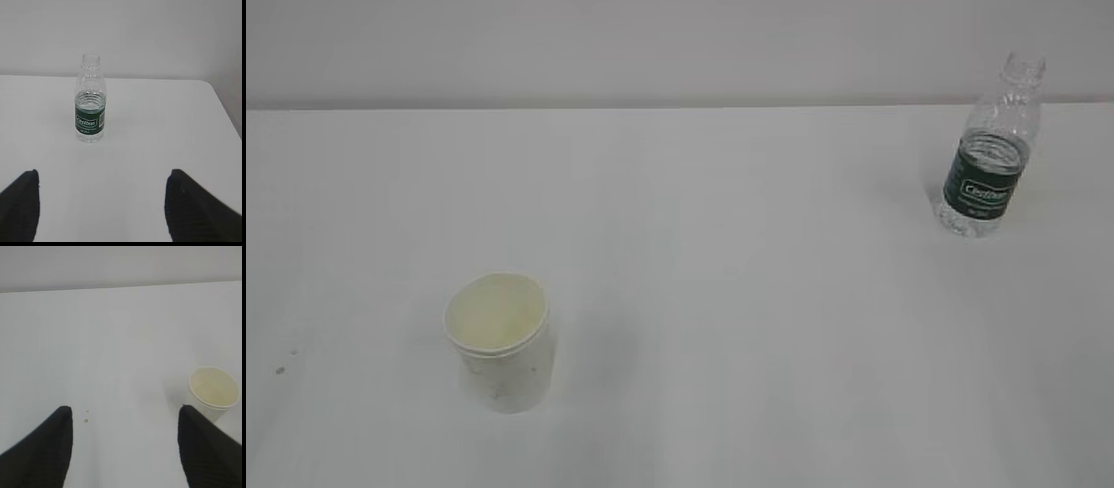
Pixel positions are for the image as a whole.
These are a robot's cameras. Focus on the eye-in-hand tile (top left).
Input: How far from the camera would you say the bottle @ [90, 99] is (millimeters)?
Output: 482 millimeters.
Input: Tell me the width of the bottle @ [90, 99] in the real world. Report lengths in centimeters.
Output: 5.7 centimeters.
